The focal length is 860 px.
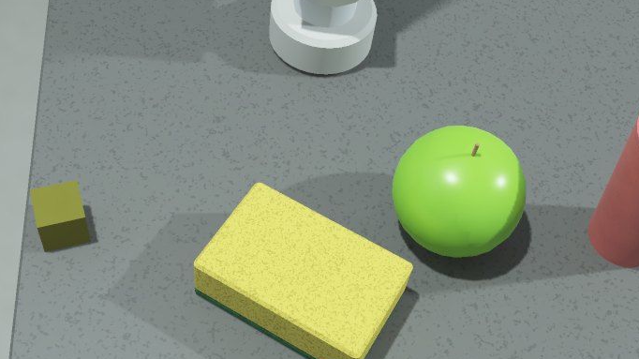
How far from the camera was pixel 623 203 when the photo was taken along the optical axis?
51.5cm

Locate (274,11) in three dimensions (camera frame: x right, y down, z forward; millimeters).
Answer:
(-33, -120, 616)

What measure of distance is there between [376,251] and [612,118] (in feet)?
0.782

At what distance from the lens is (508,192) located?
19.74 inches

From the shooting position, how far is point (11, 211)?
5.278ft

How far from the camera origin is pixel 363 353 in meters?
0.474

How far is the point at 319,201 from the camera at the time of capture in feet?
1.852

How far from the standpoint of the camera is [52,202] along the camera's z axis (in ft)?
1.678

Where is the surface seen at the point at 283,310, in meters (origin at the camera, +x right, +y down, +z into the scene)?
(-0.020, 0.073, 0.477)

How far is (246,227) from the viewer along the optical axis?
1.659 ft

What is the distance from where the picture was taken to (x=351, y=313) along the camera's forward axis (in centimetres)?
48.0

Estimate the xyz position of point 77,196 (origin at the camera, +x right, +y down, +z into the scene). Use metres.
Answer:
(-0.145, 0.010, 0.516)

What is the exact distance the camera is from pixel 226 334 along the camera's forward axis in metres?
0.504

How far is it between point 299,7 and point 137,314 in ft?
0.799

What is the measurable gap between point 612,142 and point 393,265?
21.9 cm

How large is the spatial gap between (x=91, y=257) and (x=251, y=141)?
135 millimetres
